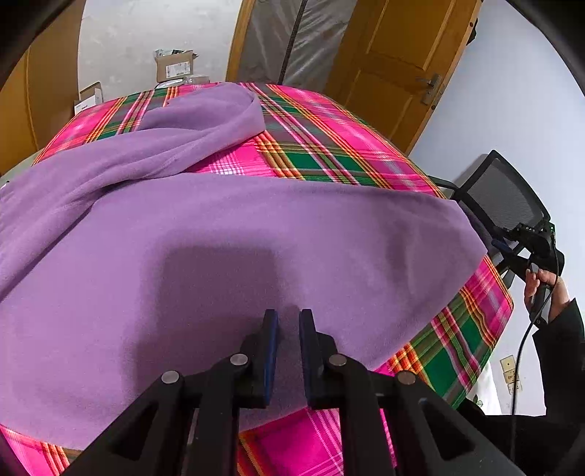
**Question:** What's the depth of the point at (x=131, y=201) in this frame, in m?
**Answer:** 0.16 metres

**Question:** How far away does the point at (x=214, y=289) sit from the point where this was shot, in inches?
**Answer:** 5 inches

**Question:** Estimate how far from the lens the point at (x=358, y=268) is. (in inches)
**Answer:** 7 inches

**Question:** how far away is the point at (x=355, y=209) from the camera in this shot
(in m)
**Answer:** 0.21 metres

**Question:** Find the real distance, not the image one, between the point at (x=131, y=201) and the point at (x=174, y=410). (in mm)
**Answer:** 175 millimetres

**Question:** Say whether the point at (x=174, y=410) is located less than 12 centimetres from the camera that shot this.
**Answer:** Yes

